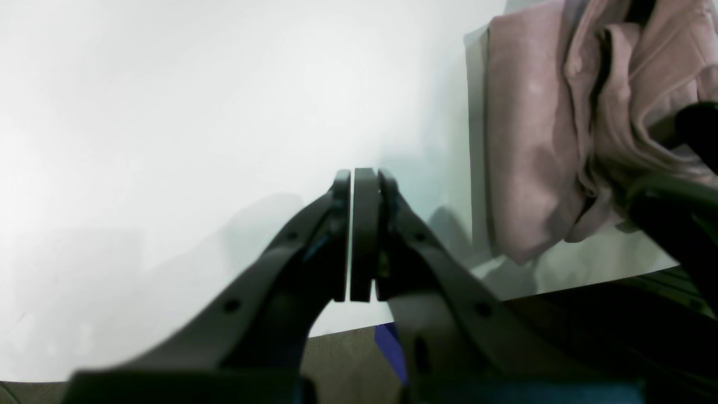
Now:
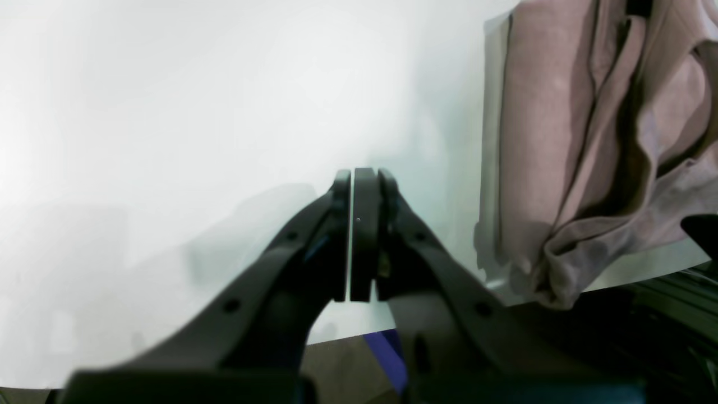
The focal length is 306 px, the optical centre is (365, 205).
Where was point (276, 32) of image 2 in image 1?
[274, 54]
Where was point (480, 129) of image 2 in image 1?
[467, 132]
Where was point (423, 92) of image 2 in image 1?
[411, 101]
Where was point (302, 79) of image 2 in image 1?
[298, 94]
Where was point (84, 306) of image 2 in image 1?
[106, 306]
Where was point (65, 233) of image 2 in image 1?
[89, 239]
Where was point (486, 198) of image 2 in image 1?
[478, 197]
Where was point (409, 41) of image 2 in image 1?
[395, 56]
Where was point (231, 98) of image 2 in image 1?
[235, 113]
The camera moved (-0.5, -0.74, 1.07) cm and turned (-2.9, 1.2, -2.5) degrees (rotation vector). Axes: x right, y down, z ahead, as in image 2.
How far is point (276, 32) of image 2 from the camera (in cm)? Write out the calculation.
In image 1: (274, 54)
Lens distortion: small
Without the rotation = (274, 54) rotated by (2.9, -1.2, 2.5) degrees = (272, 29)
Shift in x = 272 - 276 = -4 px, too small to triangulate
Estimated depth ~ 12.3 cm
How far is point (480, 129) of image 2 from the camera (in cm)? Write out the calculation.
In image 1: (467, 132)
Lens distortion: small
Without the rotation = (467, 132) rotated by (2.9, -1.2, 2.5) degrees = (465, 120)
Shift in x = 465 - 480 = -15 px
Pixels from centre = 465 - 365 = 100 px
Depth = (focal length * move right - pixels from centre * move ahead) / shift = (306 * (-0.5) - 100 * 1.07) / (-15) = (-153 - 107) / (-15) = -260 / (-15) = 17.3 cm
